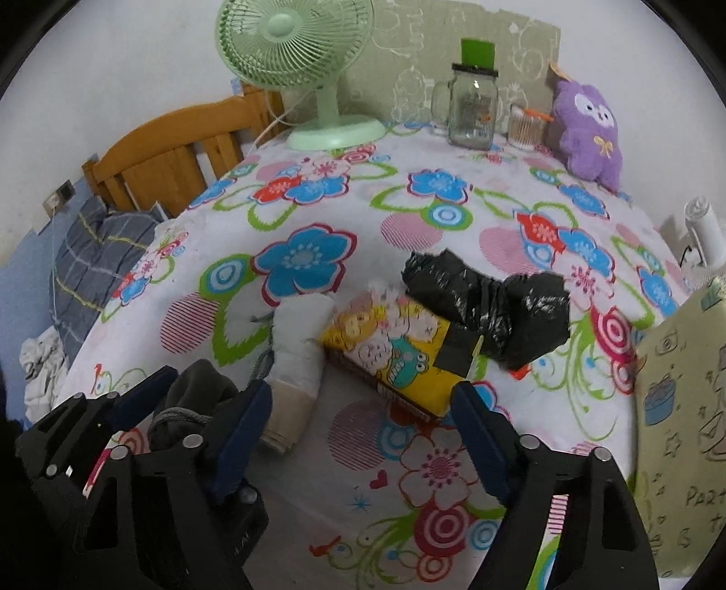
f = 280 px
Q: What depth does the camera see the white soft roll @ [297, 345] at in millimeters?
A: The range from the camera to the white soft roll @ [297, 345] is 145 mm.
Q: Is the crumpled black plastic bag @ [490, 304] more than 69 mm from where the picture was taken?
A: Yes.
Q: How do the cotton swab box @ [527, 123] and the yellow cartoon packet @ [395, 359] compare, which is closer to the camera?
A: Comparing the cotton swab box @ [527, 123] and the yellow cartoon packet @ [395, 359], the smaller distance from the camera belongs to the yellow cartoon packet.
Q: What depth would a depth sensor at the camera report for the point at [342, 441] in millimeters?
A: Seen from the camera, the point at [342, 441] lies at a depth of 131 mm.
Q: Please compare the point at [457, 228] and the point at [302, 337] and say which is nearer to the camera.
A: When the point at [457, 228] and the point at [302, 337] are compared by distance to the camera, the closer is the point at [302, 337].
Q: Which object, the point at [474, 403] or the point at [319, 461], has more distance to the camera?
A: As for the point at [474, 403] and the point at [319, 461], the farther away is the point at [319, 461].
Q: From where this photo was taken, how far away is the point at [144, 250] in millimeters?
A: In camera coordinates, the point at [144, 250] has a depth of 592 mm.
